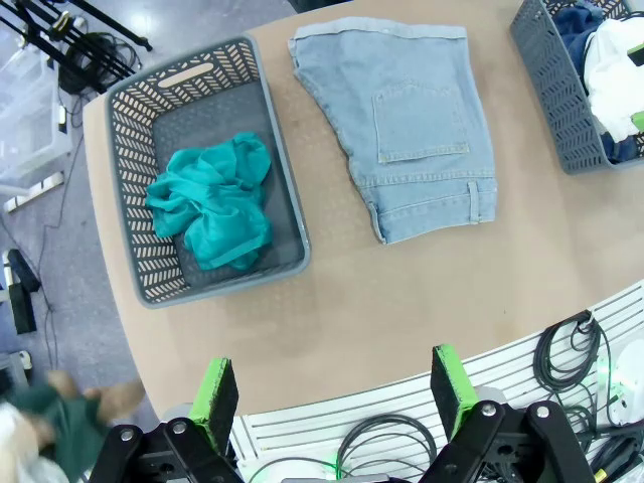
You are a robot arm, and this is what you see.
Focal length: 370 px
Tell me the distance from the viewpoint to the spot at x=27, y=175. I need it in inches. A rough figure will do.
58
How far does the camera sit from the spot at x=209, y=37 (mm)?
1415
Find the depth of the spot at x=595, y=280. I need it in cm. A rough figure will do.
48
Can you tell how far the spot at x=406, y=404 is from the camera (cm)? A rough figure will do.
65
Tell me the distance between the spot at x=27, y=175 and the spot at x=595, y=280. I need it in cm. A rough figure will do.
231
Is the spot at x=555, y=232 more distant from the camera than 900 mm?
No.
